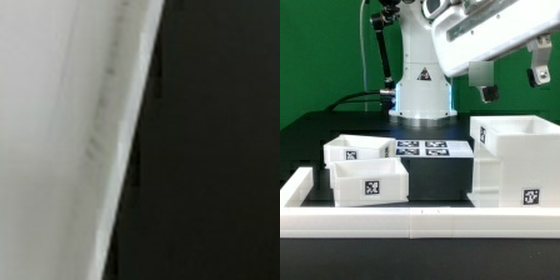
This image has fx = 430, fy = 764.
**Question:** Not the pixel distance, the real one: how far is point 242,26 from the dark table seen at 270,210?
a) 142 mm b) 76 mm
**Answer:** b

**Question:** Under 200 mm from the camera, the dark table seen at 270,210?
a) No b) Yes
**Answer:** a

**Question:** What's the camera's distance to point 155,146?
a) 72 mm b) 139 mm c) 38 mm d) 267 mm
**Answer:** d

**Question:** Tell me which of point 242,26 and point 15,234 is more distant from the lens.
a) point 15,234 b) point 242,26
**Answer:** b

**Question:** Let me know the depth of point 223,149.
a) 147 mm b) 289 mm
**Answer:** b

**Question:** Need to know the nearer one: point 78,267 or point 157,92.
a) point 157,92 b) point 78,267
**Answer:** b

